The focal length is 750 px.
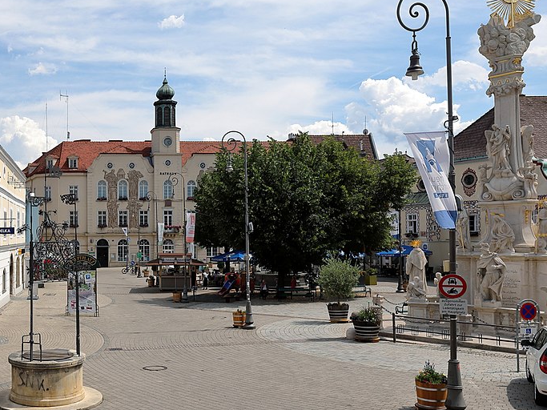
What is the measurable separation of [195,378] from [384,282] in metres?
40.3

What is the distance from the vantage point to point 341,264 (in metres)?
29.3

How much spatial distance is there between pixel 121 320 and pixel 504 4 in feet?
62.0

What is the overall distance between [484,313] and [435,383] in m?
10.8

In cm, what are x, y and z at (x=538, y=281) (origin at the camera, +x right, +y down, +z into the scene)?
(822, 237, 2378)

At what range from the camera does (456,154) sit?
59653mm

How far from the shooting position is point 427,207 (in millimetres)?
62621

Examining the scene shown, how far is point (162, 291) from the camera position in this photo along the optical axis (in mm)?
48376

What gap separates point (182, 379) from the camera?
57.1 feet

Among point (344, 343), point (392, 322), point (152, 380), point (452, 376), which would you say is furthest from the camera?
point (392, 322)

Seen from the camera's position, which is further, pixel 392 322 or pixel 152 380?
pixel 392 322

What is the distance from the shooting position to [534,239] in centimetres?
2458

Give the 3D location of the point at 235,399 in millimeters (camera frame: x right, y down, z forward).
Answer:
(-755, 3881, 15118)

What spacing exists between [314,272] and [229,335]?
18.7 meters

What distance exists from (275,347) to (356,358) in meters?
3.05

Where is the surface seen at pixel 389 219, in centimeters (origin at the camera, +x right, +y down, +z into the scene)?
(688, 87, 4500)

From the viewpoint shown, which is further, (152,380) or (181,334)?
(181,334)

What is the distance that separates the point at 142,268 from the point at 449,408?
208 ft

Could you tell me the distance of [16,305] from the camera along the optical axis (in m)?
39.2

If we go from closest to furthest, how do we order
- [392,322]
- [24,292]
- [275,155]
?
1. [392,322]
2. [275,155]
3. [24,292]

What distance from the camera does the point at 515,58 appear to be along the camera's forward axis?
25.1 meters

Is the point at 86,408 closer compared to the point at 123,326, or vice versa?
the point at 86,408

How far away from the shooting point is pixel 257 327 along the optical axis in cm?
2791
